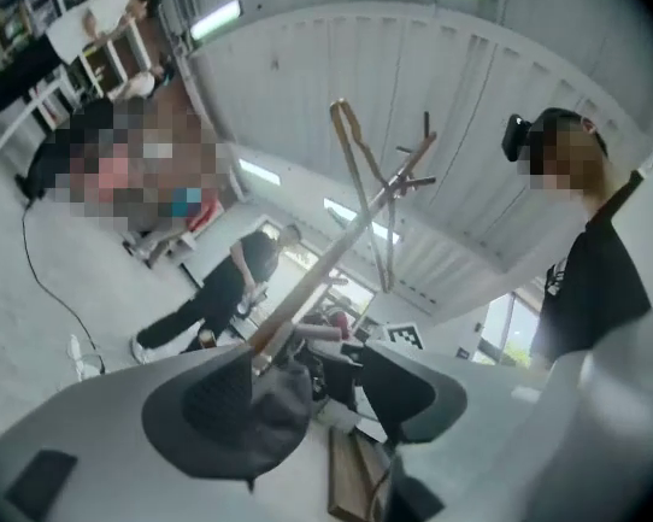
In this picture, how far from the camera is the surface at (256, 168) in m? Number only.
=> 3.10
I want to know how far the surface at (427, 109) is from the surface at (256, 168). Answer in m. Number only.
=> 2.98
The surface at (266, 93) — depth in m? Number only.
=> 2.00
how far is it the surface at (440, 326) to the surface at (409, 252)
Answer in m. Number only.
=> 1.69
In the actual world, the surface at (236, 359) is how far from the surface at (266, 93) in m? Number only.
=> 3.28
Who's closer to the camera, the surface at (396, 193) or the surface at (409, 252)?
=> surface at (396, 193)
